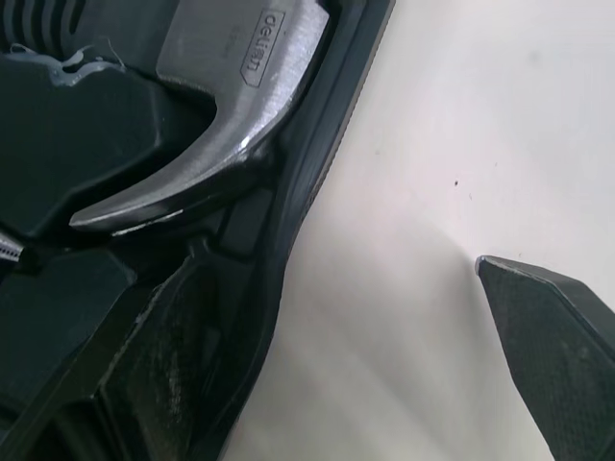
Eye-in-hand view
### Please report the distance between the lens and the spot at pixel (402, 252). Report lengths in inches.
about 4.2 in

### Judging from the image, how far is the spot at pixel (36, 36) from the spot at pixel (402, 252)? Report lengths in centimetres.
about 11.0 cm

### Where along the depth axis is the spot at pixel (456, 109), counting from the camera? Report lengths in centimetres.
about 11.1 cm

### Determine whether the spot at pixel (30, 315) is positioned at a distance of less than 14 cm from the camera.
yes

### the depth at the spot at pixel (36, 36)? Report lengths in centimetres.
about 9.3 cm

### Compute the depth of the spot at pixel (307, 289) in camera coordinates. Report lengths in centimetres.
about 10.5 cm

